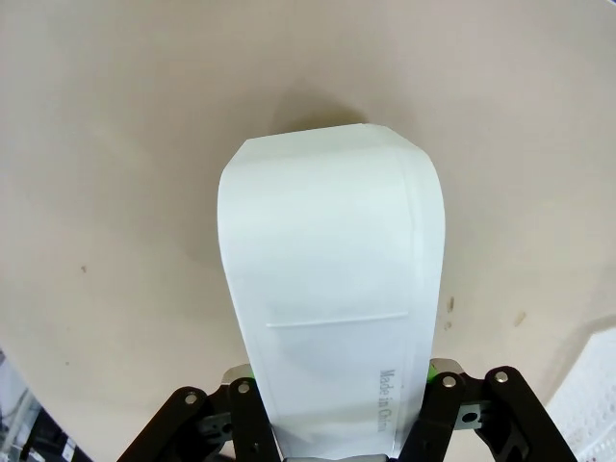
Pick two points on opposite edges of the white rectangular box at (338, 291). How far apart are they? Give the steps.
Actual size ≈ 4.7 cm
Opposite edges: (231, 297), (439, 287)
Size in the image = √((439 - 231)² + (297 - 287)²) = 208 px
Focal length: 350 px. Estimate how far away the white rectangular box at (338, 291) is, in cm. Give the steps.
Distance = focal length · actual size / size in the image = 350 · 4.7 / 208 = 7.9 cm
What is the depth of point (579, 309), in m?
0.192
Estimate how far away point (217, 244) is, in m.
0.148
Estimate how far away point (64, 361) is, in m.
0.187
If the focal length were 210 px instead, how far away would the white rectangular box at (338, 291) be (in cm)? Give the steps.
Distance = focal length · actual size / size in the image = 210 · 4.7 / 208 = 4.7 cm
